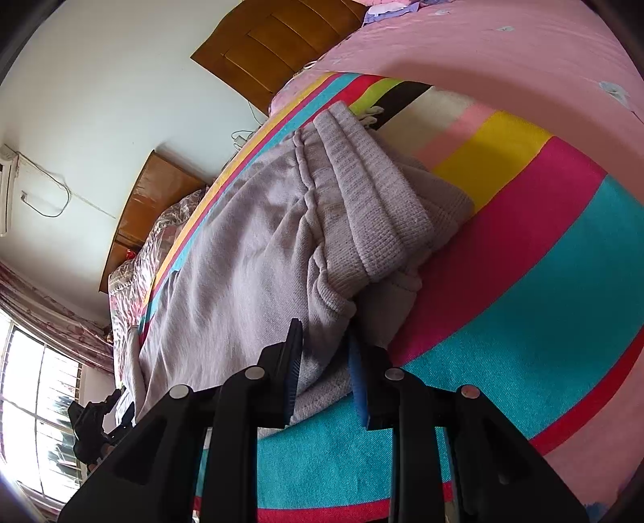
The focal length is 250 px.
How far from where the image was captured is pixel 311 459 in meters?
0.107

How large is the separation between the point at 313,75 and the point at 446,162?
3.286ft

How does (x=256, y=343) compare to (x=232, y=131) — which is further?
(x=232, y=131)

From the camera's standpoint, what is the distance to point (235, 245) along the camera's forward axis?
0.203 m

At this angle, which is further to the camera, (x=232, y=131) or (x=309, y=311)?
(x=232, y=131)

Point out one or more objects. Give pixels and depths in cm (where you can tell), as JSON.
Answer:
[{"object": "pink sheet", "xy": [483, 44]}, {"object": "ribbed waistband", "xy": [362, 193], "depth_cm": 12.2}, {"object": "striped blanket", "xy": [543, 282]}, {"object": "window", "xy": [36, 402]}]

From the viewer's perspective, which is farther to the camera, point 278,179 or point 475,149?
point 278,179

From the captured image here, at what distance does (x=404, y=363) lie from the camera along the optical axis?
10.3 centimetres

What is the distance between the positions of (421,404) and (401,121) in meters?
0.195

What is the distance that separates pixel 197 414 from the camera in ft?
0.206

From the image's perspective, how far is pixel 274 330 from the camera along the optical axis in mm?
131

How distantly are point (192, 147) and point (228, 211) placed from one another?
150.2 cm

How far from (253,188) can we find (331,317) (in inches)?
6.00

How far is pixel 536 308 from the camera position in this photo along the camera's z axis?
0.073m

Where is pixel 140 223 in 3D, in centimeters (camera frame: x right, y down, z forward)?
(-136.3, -31.3, 145.0)

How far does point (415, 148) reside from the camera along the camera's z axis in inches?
5.91

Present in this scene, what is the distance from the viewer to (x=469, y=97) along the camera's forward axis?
134 millimetres

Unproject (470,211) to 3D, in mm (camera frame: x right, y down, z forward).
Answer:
(73, -28, 107)
